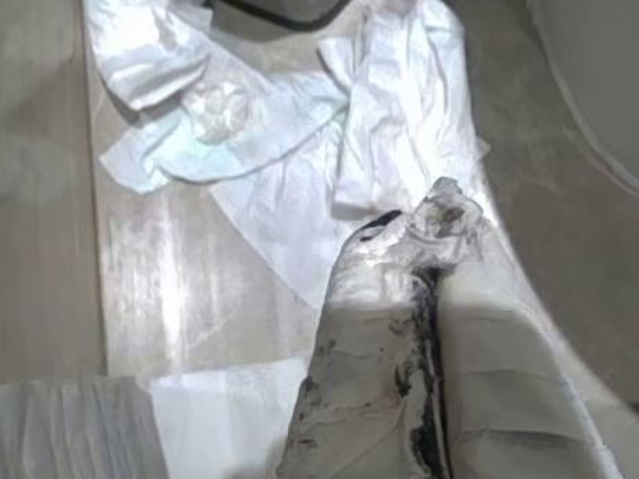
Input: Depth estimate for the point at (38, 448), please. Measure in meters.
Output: 0.284 meters
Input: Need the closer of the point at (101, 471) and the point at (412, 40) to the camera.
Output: the point at (101, 471)
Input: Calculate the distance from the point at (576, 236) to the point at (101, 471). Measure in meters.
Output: 0.410 meters
